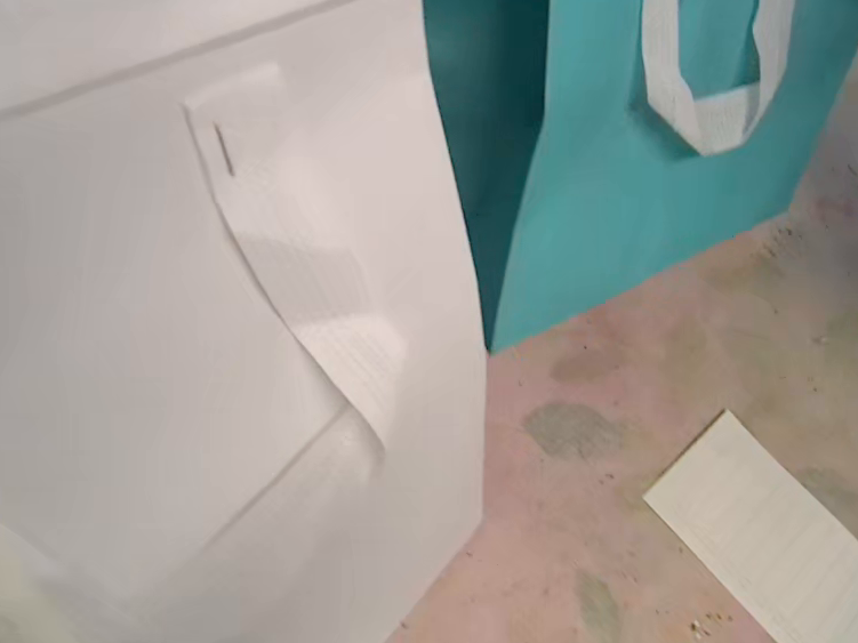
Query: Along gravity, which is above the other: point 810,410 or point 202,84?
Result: Point 202,84.
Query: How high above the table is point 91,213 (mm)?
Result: 199 mm.
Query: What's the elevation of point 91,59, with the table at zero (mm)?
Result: 219 mm.
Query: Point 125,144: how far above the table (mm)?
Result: 205 mm.
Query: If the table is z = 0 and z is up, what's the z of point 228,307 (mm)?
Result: 167 mm.
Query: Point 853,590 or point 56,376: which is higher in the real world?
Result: Point 56,376.
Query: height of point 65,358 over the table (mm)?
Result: 181 mm.
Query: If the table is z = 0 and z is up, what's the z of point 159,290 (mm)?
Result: 180 mm.
